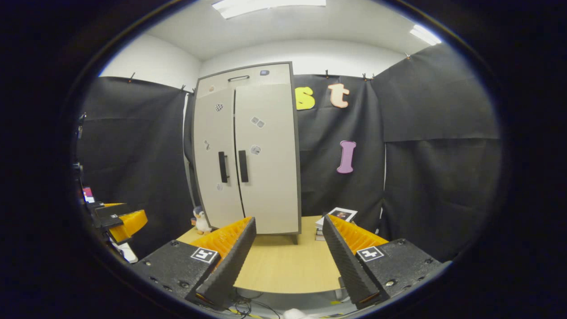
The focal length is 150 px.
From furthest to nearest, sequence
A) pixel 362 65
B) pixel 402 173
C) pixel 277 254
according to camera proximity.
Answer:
pixel 362 65
pixel 402 173
pixel 277 254

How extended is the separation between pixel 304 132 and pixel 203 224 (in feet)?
3.58

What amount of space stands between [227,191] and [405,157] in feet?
4.09

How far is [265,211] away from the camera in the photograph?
60.3 cm

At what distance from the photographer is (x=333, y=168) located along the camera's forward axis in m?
1.15

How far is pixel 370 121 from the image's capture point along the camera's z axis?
1101 millimetres

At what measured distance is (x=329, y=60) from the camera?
1.15 meters

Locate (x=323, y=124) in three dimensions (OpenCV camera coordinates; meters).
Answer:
(0.335, -0.342, 1.143)

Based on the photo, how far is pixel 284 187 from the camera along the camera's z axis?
0.61 metres

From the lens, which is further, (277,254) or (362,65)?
(362,65)

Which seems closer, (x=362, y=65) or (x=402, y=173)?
(x=402, y=173)

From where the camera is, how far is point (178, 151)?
113.7cm

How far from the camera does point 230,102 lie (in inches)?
21.84

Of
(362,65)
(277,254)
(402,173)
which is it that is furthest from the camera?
(362,65)

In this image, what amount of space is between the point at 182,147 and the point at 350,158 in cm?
163.0

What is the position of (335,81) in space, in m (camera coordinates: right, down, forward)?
(0.508, -0.881, 1.137)

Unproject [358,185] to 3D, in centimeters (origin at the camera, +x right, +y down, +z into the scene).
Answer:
(66.6, 26.0, 112.7)

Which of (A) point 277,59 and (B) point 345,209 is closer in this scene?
(B) point 345,209

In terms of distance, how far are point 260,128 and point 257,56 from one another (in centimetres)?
163.0

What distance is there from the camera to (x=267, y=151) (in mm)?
578

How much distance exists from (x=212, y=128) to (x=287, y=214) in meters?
0.57

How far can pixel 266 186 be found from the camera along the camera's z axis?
1.941ft

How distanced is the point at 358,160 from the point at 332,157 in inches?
9.79
